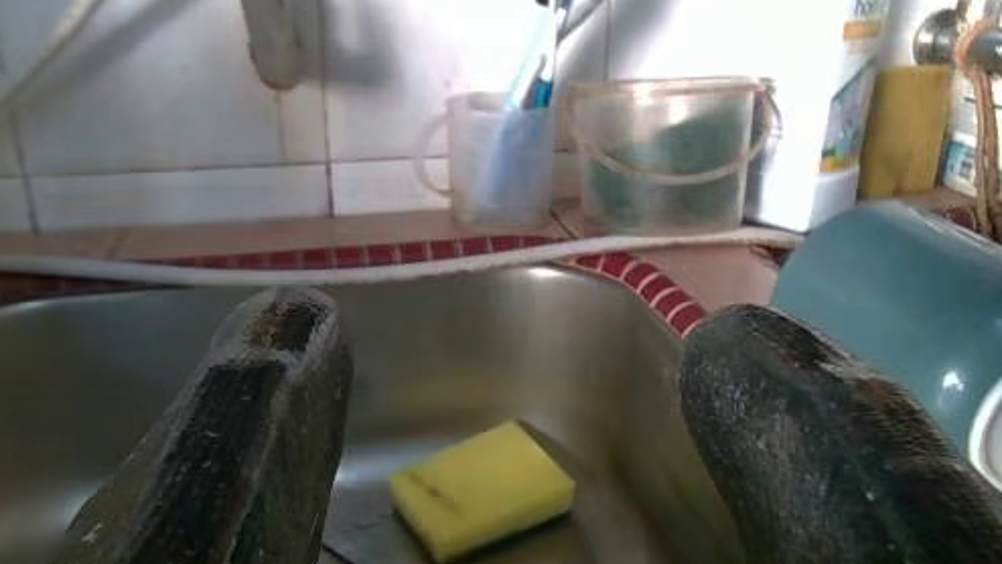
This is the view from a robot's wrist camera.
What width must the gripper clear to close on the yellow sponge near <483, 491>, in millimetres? ~65 mm
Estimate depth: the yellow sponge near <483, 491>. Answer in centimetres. ~47.9 cm
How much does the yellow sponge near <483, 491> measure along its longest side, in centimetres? ~9.3 cm
